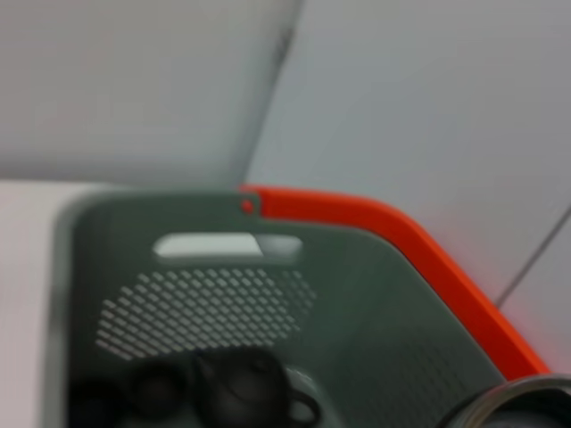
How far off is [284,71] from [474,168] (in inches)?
12.17

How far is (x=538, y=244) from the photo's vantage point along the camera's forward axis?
0.353 metres

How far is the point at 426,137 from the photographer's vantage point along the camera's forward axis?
17.53 inches

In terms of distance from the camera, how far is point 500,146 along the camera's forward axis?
1.247 feet

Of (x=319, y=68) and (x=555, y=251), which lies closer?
(x=555, y=251)

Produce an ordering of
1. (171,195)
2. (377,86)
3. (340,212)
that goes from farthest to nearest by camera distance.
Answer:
(377,86) → (340,212) → (171,195)

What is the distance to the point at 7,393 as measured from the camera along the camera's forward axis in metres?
0.393

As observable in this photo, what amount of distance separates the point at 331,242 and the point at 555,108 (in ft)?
0.568

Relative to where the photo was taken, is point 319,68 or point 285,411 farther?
point 319,68

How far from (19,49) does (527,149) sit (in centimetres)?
46.8

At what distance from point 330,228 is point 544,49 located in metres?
0.183

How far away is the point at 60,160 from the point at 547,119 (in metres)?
0.513

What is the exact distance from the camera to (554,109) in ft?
1.131

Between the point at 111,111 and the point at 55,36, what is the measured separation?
100 millimetres

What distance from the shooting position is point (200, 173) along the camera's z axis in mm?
713

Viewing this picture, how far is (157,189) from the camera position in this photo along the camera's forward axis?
1.081 feet

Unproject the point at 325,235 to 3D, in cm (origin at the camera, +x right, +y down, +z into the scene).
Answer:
(2.5, 1.4, 40.0)

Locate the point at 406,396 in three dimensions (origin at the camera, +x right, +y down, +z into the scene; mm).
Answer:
(85, 132, 401)

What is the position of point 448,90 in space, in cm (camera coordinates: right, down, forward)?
(12.3, -9.9, 42.4)

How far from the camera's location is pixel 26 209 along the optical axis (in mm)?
554

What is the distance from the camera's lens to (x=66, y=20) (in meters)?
0.528

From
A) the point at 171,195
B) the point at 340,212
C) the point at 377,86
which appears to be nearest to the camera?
the point at 171,195

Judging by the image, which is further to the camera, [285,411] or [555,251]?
[285,411]
